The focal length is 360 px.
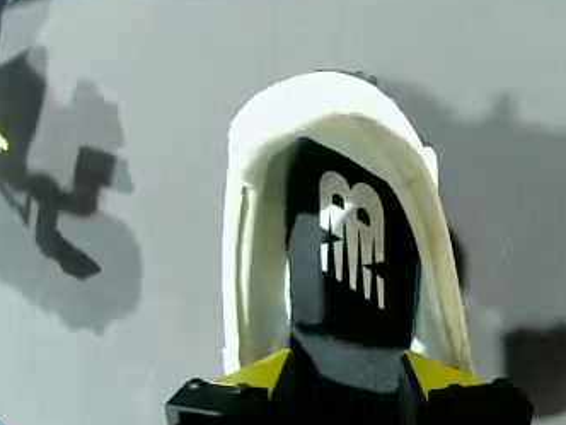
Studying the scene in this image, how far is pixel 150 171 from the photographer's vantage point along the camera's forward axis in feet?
0.734

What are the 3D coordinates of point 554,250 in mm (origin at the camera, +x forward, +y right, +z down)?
(163, 154, 21)

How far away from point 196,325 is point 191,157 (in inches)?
4.04

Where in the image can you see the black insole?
(352, 239)

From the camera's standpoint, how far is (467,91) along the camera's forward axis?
0.175 metres

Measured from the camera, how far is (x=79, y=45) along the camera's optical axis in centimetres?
24.4

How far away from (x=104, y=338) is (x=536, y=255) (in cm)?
29.8

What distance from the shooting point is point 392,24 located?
18.4 centimetres

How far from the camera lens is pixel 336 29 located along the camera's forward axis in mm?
193

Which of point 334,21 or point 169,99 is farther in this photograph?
point 169,99

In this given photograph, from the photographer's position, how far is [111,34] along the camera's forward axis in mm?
234

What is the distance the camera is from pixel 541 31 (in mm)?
160

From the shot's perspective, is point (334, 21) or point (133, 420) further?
point (133, 420)

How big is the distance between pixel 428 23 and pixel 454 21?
1.6 centimetres

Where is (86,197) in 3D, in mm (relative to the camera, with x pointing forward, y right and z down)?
(239, -148, -12)

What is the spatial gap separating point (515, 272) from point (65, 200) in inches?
12.34

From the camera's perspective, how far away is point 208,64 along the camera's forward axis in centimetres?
21.3
